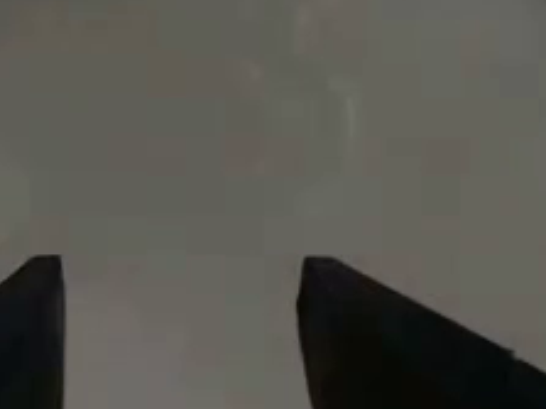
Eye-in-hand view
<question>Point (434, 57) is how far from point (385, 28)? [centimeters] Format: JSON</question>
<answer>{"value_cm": 2.6}</answer>
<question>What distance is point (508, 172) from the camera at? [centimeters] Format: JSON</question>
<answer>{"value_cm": 32.2}</answer>
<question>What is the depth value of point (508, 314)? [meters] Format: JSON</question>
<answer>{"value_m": 0.297}</answer>
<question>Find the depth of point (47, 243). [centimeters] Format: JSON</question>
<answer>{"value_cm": 33.7}</answer>
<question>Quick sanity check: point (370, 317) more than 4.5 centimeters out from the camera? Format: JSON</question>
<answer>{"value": true}</answer>
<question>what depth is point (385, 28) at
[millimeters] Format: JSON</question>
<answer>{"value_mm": 361}</answer>
